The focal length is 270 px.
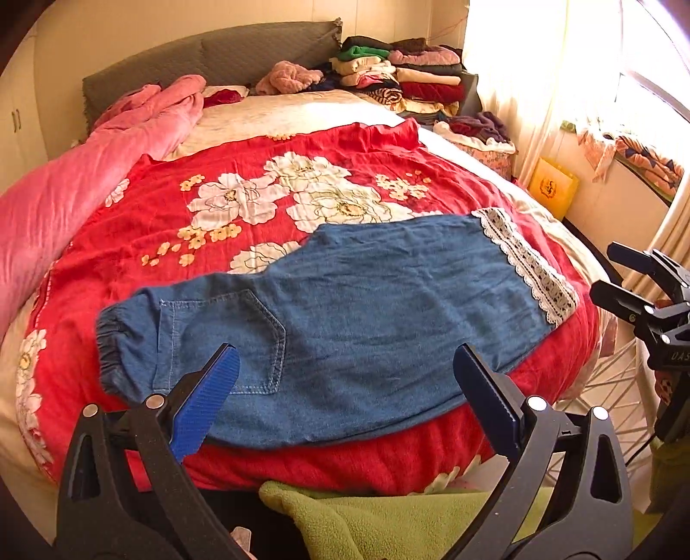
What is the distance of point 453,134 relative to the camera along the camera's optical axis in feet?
4.447

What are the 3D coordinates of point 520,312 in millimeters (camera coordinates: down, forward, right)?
(43, 254, 202)

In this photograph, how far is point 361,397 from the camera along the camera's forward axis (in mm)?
192

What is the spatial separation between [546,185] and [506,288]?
148.3 cm

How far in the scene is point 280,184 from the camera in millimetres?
413

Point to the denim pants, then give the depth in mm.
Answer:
(367, 318), 240 mm

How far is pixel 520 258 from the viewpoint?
30.5 cm

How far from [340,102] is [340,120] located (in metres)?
0.404

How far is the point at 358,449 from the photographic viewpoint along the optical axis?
0.578 ft

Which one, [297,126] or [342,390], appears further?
[297,126]

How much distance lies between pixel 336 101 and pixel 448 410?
134.9 cm

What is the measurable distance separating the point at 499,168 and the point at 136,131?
1775 mm

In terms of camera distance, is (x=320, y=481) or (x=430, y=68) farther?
(x=430, y=68)

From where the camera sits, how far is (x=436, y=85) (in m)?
1.415

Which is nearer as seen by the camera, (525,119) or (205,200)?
(205,200)

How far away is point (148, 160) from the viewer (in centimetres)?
50.0

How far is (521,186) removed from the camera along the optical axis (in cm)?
128.7

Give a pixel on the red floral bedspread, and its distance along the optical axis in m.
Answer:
[302, 181], 0.425 m

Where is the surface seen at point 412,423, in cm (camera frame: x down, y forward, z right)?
(11.6, 17.9, 5.3)
